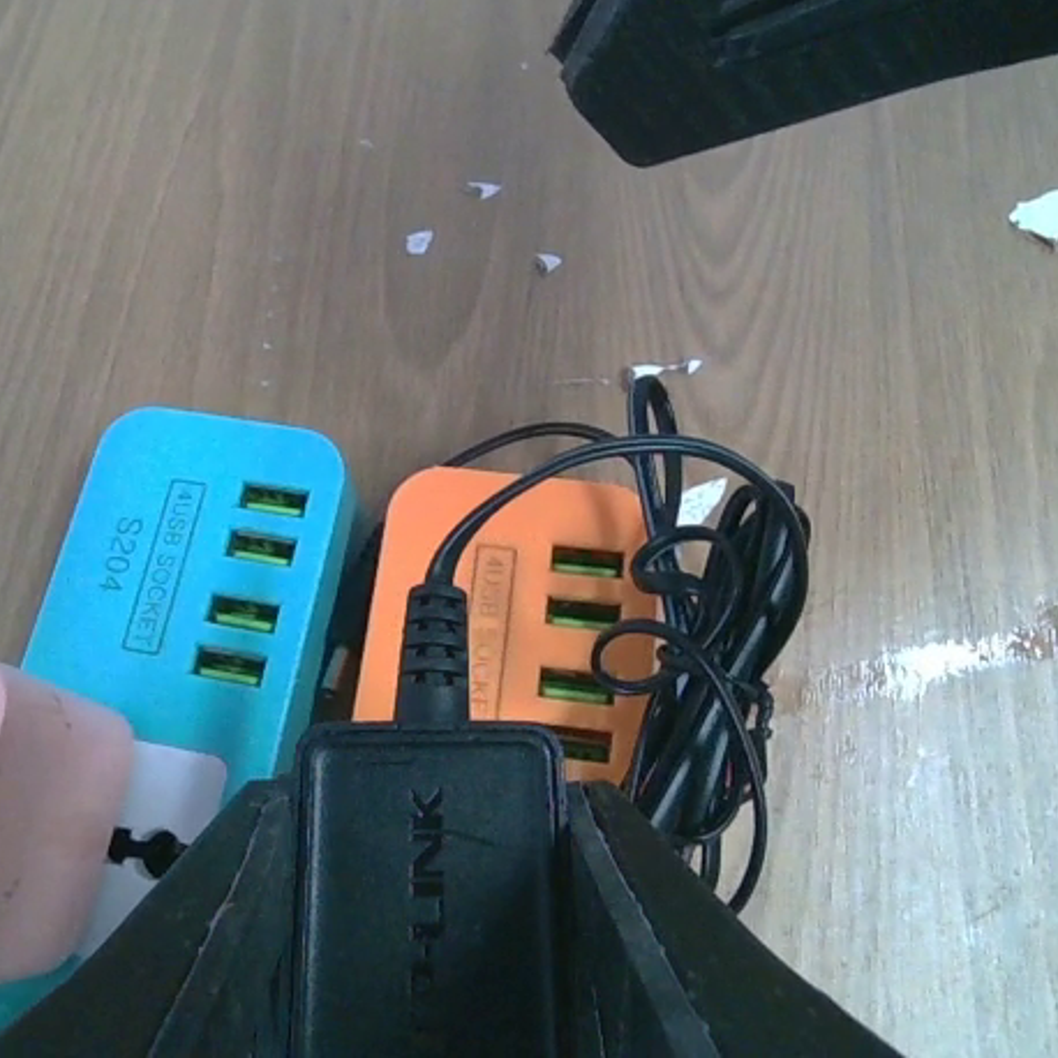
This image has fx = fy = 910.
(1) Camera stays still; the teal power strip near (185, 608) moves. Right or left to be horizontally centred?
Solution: Right.
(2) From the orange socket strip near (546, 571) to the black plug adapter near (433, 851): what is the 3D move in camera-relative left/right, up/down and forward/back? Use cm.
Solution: Left: 2.1 cm, then down: 2.0 cm, then back: 7.6 cm.
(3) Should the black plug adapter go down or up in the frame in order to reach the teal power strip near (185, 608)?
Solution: Up.
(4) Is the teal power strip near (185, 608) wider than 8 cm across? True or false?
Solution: False.
